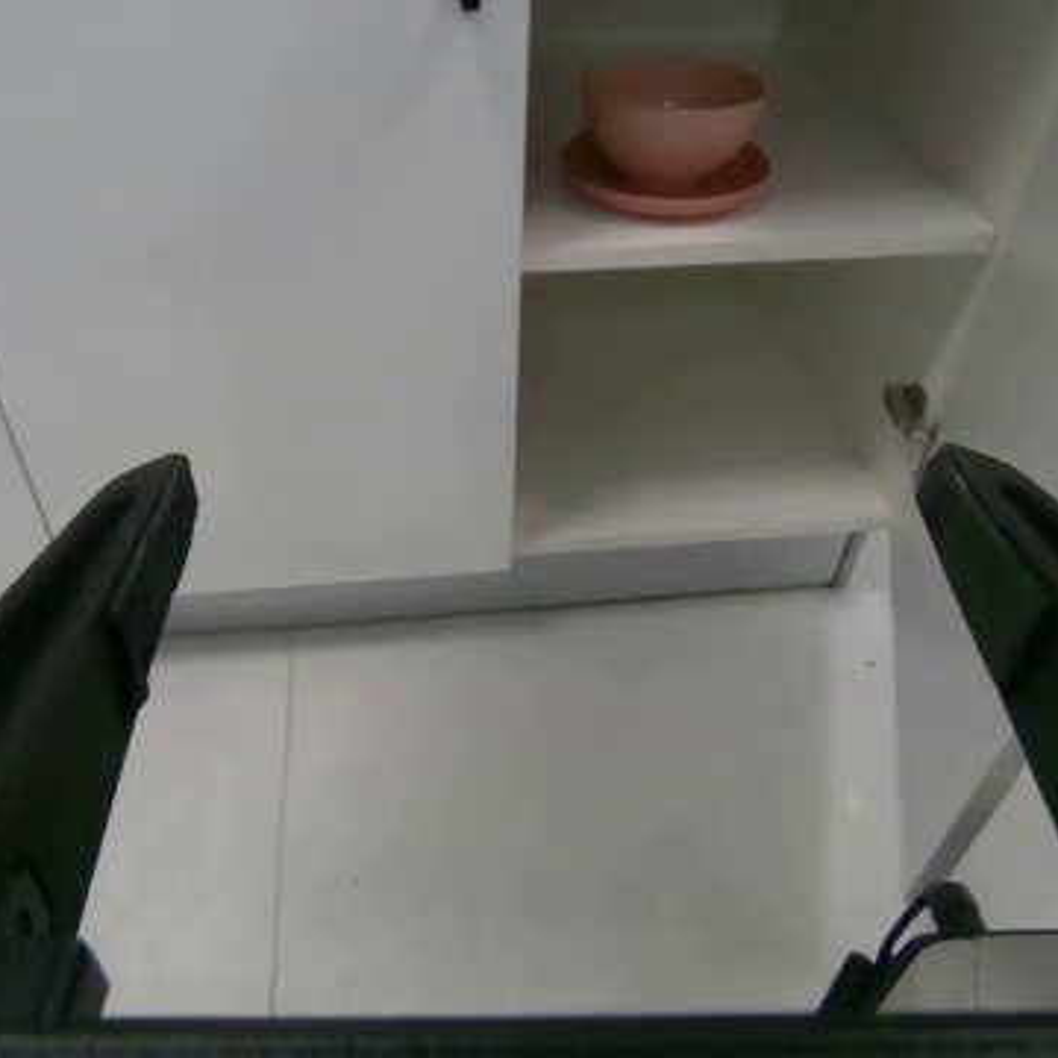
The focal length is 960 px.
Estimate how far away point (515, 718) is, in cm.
88.9
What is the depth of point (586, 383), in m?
1.048
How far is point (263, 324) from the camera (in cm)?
68.1
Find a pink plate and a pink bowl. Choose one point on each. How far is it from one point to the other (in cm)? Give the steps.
Pink plate: at (730, 186), depth ≈ 75.1 cm
Pink bowl: at (659, 145), depth ≈ 72.9 cm
Difference in the image plane ≈ 6.3 cm
Depth difference = 75.1 − 72.9 = 2.2 cm
Total distance = √(difference in the image plane² + depth difference²) = √(6.3² + 2.2²) = 6.7 cm
